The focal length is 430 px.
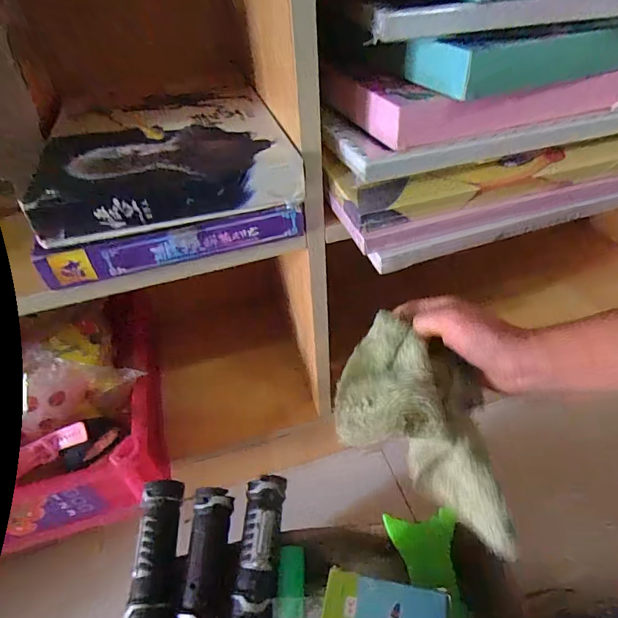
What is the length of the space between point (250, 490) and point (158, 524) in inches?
3.17

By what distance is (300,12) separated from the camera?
30.4 cm

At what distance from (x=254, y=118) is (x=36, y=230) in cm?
18.9

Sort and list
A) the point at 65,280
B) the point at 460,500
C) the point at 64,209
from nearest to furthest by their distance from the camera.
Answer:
the point at 64,209 < the point at 65,280 < the point at 460,500

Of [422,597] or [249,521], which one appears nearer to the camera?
[422,597]

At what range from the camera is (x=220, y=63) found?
44.3cm

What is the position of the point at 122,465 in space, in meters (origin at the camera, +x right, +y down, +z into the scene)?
(-0.170, 0.143, 0.393)

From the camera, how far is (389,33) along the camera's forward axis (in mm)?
264

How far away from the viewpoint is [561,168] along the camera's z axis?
0.308 metres

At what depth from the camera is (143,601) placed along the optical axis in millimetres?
330

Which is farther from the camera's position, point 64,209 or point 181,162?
point 181,162

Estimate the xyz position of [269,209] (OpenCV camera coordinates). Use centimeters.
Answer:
(-2.8, -7.3, 31.2)

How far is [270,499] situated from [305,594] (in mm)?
76

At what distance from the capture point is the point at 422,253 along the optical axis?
1.001 ft

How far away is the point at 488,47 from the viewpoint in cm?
26.2

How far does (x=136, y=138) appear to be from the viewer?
1.093 feet

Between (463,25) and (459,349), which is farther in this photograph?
(459,349)

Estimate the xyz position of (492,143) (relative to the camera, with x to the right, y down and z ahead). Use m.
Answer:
(0.126, -0.113, 0.295)

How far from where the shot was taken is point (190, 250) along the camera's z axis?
0.315m

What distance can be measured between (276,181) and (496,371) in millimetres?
214

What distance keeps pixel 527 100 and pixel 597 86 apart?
2.56 inches

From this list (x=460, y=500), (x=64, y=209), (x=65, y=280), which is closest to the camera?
(x=64, y=209)

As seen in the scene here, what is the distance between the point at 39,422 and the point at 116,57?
1.211 feet
